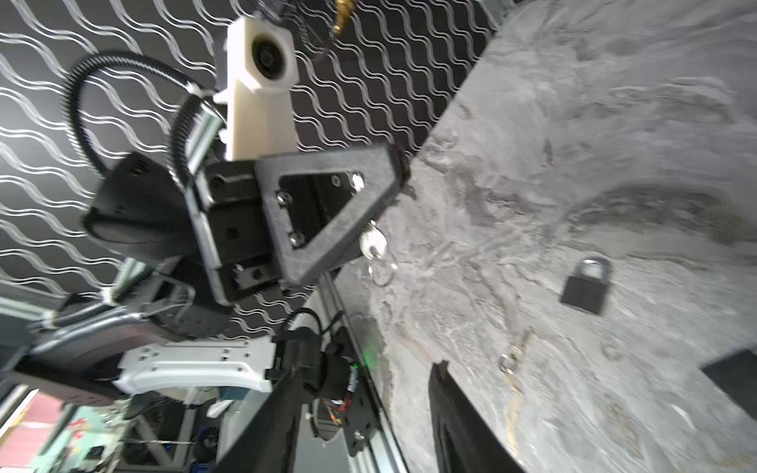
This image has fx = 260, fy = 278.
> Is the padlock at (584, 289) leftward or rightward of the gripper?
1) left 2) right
2) right
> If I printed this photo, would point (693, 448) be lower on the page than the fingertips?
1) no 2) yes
2) yes
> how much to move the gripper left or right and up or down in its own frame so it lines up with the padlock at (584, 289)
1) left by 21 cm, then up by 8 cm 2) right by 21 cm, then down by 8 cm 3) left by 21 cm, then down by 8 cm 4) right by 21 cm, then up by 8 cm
2) right by 21 cm, then down by 8 cm
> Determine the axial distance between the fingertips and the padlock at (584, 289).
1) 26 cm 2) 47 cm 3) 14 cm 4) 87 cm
3) 14 cm
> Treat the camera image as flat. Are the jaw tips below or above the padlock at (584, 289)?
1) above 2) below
2) below
